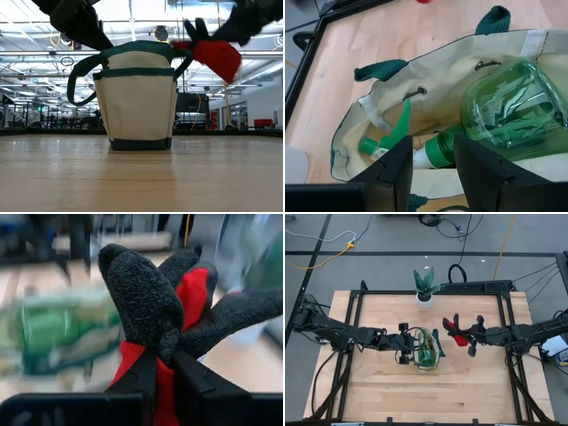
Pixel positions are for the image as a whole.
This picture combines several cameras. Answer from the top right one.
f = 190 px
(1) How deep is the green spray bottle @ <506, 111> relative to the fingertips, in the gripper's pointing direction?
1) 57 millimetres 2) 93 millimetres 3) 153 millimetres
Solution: 1
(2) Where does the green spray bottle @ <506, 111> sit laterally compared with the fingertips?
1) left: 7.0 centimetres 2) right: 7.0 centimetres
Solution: 2
